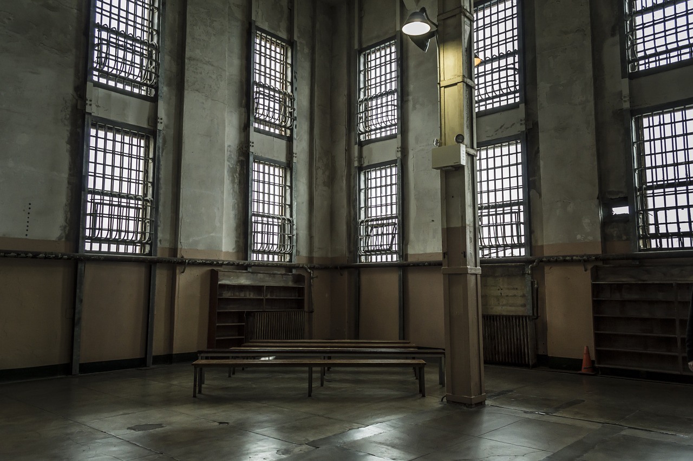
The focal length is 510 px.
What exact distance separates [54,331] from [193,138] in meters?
4.39

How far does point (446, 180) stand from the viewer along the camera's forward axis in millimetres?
6785

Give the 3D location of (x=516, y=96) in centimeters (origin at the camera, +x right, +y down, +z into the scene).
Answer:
(342, -271, 1026)

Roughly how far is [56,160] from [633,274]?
9.84 metres

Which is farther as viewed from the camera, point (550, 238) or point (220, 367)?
point (550, 238)

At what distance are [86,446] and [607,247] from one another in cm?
835

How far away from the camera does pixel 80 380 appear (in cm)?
816

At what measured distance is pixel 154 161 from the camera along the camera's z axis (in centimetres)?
987

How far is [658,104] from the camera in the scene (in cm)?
859

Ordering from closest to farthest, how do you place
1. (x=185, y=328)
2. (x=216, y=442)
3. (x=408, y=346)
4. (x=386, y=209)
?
(x=216, y=442) → (x=408, y=346) → (x=185, y=328) → (x=386, y=209)

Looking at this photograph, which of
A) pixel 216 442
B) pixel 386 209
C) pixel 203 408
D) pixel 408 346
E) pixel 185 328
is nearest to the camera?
pixel 216 442

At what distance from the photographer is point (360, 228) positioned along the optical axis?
41.3 feet

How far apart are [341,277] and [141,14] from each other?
23.6ft

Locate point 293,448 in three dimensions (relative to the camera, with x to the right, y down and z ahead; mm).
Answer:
(-492, 2030, 4746)

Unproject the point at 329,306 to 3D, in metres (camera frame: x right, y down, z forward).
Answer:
(-0.43, 1.92, 12.79)

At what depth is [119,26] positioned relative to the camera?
9.62 m

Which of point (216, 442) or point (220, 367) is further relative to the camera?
point (220, 367)

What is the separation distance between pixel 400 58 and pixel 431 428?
29.6 feet

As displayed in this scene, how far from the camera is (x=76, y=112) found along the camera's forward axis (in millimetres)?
8898

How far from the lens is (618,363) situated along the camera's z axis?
28.0 ft

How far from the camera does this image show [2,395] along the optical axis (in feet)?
23.1

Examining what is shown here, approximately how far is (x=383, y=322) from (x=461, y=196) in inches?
230
